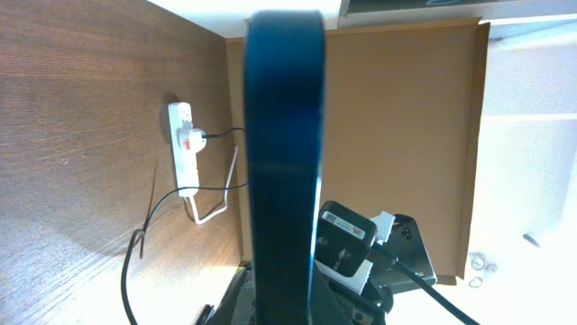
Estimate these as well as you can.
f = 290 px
From the lens, the surface at (442, 214) is about 96 centimetres away.
The distance from the camera to the surface at (523, 73) is 174 centimetres.
Looking at the surface at (122, 222) and the surface at (408, 224), the one further back is the surface at (122, 222).
